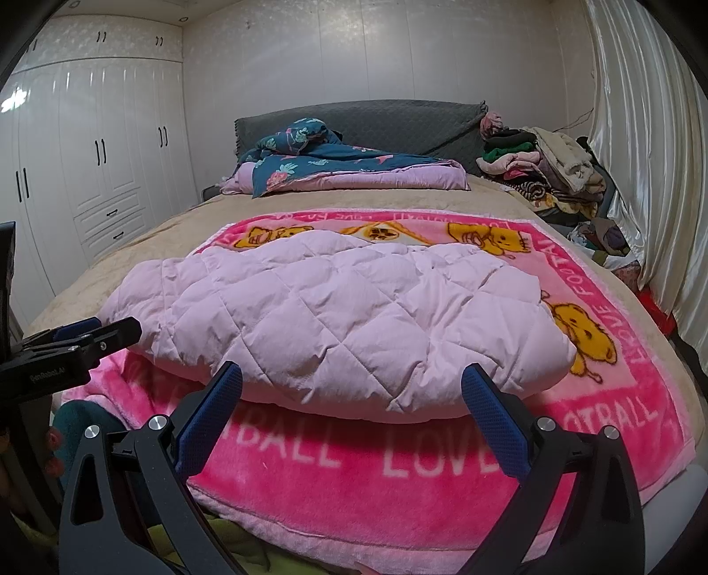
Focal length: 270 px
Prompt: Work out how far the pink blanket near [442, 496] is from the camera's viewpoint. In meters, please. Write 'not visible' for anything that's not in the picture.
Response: 0.18 m

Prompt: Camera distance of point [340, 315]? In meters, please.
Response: 0.24 m

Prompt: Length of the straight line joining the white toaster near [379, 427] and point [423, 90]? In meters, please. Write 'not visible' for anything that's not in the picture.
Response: not visible

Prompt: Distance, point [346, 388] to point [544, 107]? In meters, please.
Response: 2.81 m

